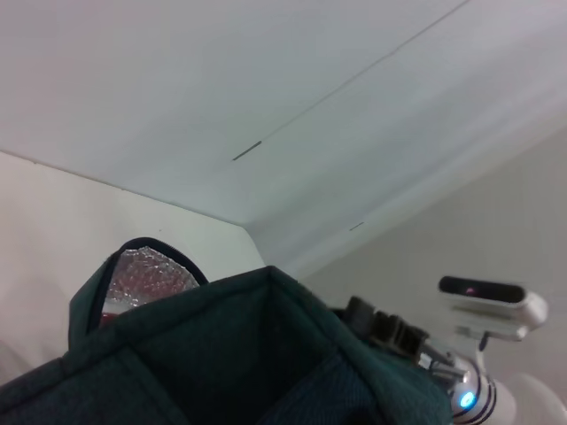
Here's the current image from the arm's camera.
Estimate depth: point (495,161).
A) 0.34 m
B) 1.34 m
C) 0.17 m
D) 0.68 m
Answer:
B)
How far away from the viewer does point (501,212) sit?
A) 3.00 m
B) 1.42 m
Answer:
B)
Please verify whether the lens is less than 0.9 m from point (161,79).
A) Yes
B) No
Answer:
A)
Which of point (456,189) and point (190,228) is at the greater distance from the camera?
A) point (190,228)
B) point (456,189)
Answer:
B)
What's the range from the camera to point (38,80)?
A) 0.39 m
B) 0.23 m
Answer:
A)
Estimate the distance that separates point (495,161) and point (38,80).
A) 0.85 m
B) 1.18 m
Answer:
B)
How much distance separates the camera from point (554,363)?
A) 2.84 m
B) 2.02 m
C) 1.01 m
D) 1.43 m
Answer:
D)
